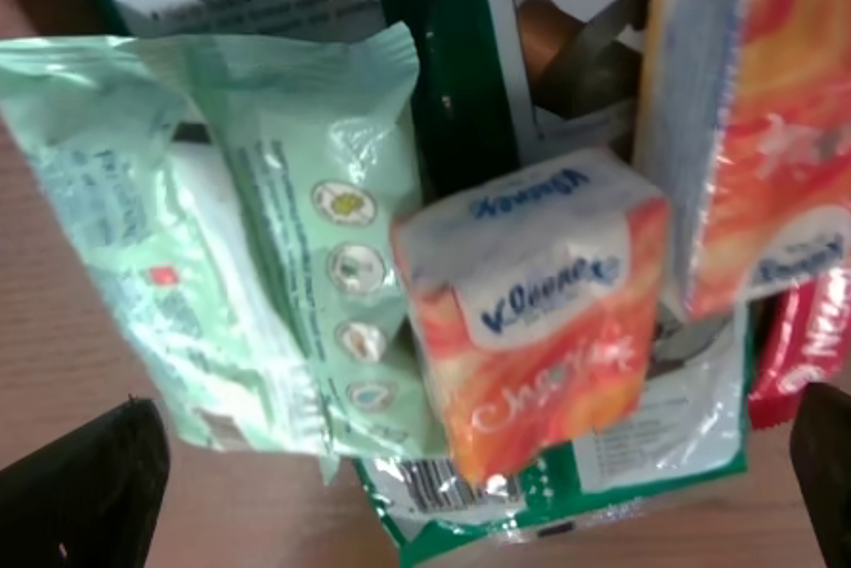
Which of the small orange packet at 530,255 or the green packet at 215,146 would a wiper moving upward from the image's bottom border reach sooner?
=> the small orange packet
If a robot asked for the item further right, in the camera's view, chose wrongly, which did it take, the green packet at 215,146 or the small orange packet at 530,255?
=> the green packet
